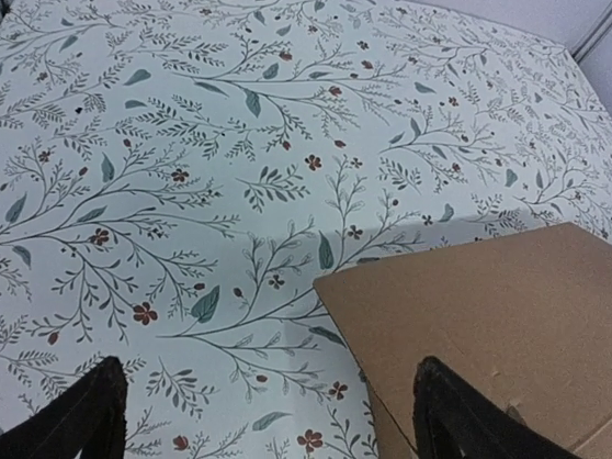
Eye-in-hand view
<question>Moving the gripper 6.4 centimetres ahead, are its fingertips carried past the cardboard seen at (520, 311)? True or false?</question>
<answer>false</answer>
<question>Which way — right or left — should the gripper move to back off from the cardboard seen at (520, 311)?</question>
<answer>left</answer>
